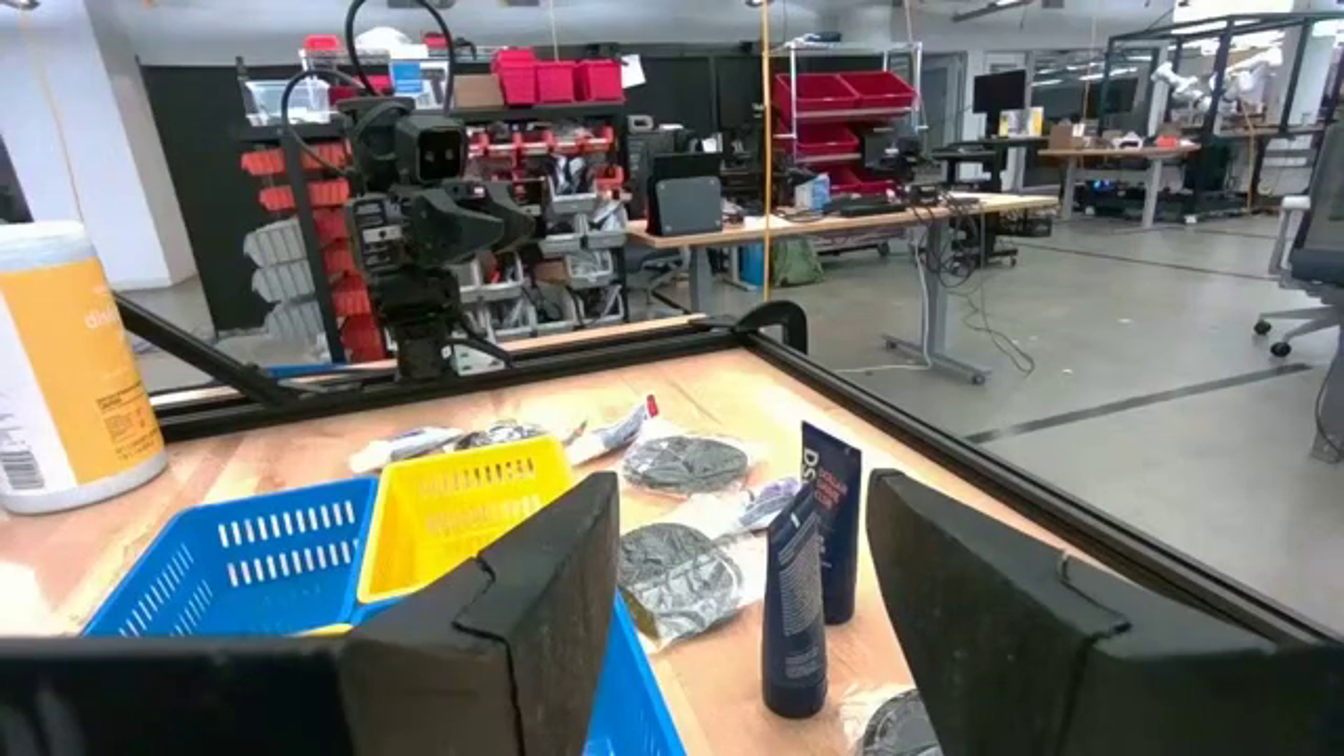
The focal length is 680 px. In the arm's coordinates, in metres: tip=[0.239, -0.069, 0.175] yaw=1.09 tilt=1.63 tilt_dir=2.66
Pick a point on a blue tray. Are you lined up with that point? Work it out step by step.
Blue tray: pixel (244, 570)
Going straight down, the gripper lands: below the picture
Offset right in the picture ≈ -0.281 m
Offset up in the picture ≈ 0.254 m
Picture right, in the arm's axes = (cos(yaw), sin(yaw)) = (cos(1.09), sin(1.09)) = (0.462, 0.887)
Picture up, in the arm's axes = (-sin(yaw), cos(yaw)) = (-0.887, 0.462)
Move = offset right × picture right + offset up × picture up = -0.281 × (0.462, 0.887) + 0.254 × (-0.887, 0.462) = (-0.355, -0.132) m
Goal = tip + move = (0.239, -0.069) + (-0.355, -0.132) = (-0.116, -0.201) m
Distance to move = √((-0.355)² + (-0.132)²) = 0.379 m
Lined up (within 0.02 m)? 0.379 ≥ 0.02, so no
